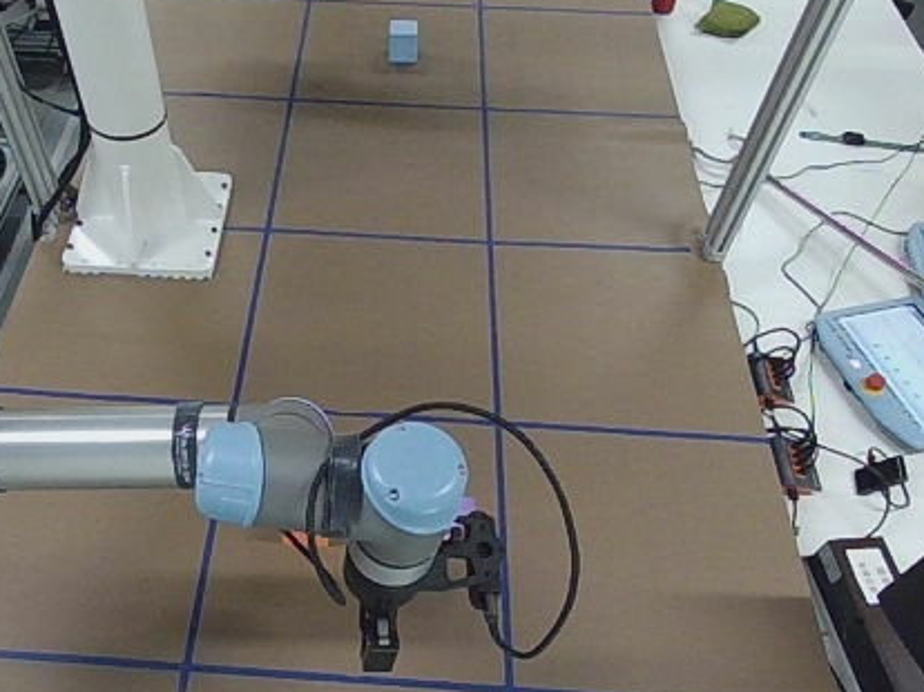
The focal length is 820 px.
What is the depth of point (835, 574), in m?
1.150
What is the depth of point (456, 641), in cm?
103.6
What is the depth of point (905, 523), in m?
1.261
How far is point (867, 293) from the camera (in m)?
1.537
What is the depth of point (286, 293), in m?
1.392
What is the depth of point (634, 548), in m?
1.117
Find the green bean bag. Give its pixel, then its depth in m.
(726, 18), 2.036 m
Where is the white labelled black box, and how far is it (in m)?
(849, 581), 1.133 m
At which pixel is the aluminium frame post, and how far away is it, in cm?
(802, 88), 115.0 cm
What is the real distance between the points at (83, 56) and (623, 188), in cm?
97.8
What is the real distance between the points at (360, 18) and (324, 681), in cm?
153.8
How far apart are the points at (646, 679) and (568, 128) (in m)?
1.123
